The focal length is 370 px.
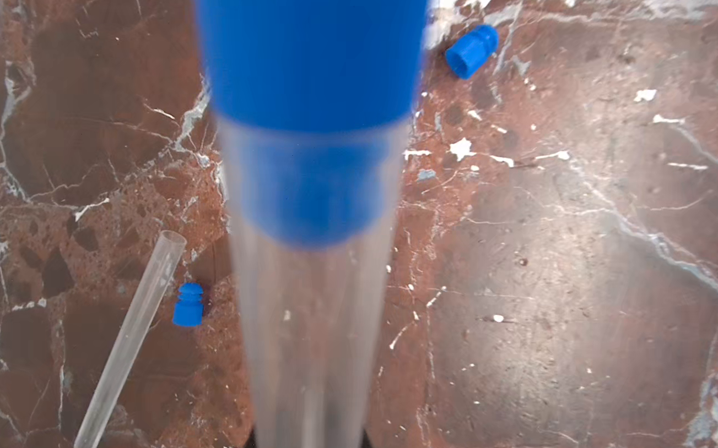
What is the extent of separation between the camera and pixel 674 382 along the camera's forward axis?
0.665 feet

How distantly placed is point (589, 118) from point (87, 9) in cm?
27.2

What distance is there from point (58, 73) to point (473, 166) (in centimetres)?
24.1

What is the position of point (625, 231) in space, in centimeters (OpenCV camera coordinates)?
(12.4, 0.3, 19.5)

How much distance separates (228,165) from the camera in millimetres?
194

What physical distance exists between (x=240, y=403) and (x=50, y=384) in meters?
0.131

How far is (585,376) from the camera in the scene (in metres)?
0.204

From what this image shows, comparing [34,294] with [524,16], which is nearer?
[524,16]

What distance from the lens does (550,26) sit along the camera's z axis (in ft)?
0.606

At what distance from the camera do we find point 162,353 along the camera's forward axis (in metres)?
0.215

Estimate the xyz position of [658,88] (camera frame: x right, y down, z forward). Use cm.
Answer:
(13.3, -5.8, 18.6)

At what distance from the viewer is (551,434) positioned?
209mm

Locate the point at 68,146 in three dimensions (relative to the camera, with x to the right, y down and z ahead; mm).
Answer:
(-177, -44, 201)

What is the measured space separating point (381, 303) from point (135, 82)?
0.182 m

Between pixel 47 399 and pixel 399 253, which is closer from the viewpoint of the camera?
pixel 399 253

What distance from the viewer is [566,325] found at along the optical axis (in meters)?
0.202

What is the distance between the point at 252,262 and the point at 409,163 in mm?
96

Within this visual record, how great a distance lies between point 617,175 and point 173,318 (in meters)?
0.234

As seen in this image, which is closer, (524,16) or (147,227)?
(524,16)

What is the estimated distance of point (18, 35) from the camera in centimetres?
19.5

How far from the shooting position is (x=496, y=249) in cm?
19.8
